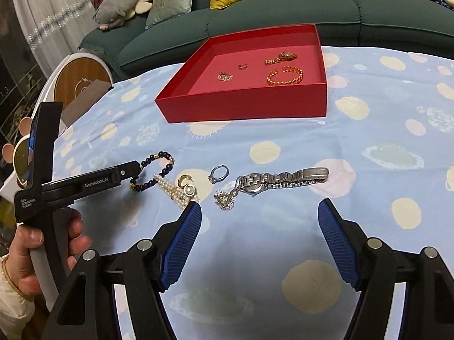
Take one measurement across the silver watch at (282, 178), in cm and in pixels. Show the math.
Physical size ≈ 11.6 cm
Endpoints: (215, 198), (324, 167)
Size in pixels = √((324 - 215)² + (198 - 167)²) = 113 px
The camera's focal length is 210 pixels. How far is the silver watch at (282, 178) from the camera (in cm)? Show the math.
Depth = focal length · physical size / size in pixels = 210 · 11.6 / 113 = 21.6 cm
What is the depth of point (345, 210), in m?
0.17
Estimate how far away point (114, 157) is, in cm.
29.8
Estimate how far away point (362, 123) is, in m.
0.23
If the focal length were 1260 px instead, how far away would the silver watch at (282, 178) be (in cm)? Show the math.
Depth = focal length · physical size / size in pixels = 1260 · 11.6 / 113 = 129.3 cm
